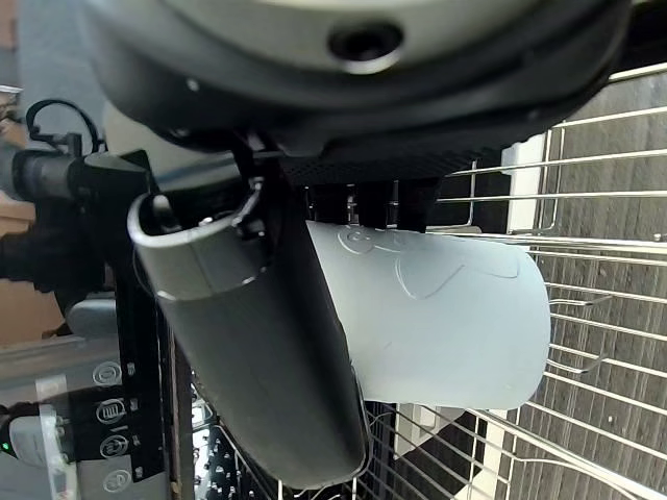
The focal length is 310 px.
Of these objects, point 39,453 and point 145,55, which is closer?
point 145,55

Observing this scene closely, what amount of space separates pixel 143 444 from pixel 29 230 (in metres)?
0.16

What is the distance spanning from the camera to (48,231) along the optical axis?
172 mm

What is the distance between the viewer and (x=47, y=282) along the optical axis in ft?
0.57

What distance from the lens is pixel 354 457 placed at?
0.297ft

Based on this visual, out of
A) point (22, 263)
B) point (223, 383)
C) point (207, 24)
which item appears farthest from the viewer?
point (22, 263)

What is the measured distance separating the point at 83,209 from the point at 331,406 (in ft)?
0.62

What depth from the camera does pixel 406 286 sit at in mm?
114

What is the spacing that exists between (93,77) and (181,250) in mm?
200

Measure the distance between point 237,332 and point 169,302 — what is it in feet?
0.05

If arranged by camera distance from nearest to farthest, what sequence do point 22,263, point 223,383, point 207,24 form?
point 207,24 → point 223,383 → point 22,263

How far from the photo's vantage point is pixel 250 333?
0.204 feet

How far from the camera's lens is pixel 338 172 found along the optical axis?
0.284ft

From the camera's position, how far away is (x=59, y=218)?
0.575 ft

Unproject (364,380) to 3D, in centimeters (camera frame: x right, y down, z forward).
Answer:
(1.2, 4.2, 11.0)

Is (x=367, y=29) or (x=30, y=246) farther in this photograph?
(x=30, y=246)

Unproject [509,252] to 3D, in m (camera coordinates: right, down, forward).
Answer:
(0.070, -0.003, 0.124)

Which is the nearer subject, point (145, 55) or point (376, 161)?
point (145, 55)

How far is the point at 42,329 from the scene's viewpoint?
173mm

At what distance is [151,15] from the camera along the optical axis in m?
0.04

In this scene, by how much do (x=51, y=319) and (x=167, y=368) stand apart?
0.08 meters

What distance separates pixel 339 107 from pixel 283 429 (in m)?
0.07

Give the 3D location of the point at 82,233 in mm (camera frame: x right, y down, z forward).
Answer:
(-145, -16, 184)
